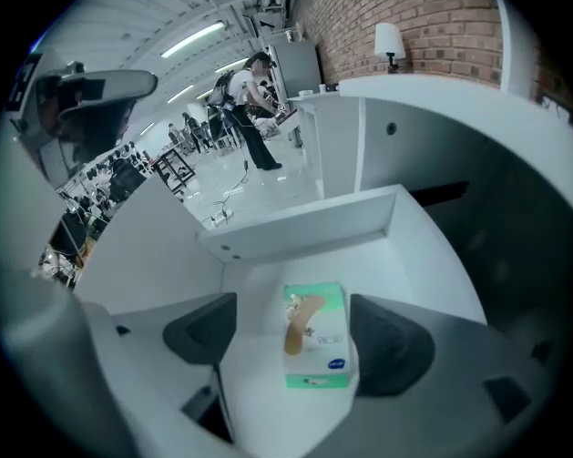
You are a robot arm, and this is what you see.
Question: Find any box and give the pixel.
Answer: (x=315, y=335)

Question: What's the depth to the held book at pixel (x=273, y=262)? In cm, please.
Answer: Held book not found

